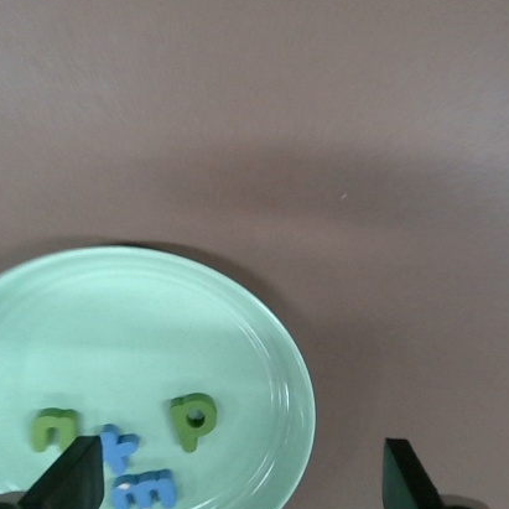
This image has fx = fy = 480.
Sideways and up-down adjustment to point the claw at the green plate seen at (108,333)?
left by 0.08 m, then up by 0.03 m

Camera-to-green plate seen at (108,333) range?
0.25 m

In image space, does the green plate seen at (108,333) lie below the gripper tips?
no

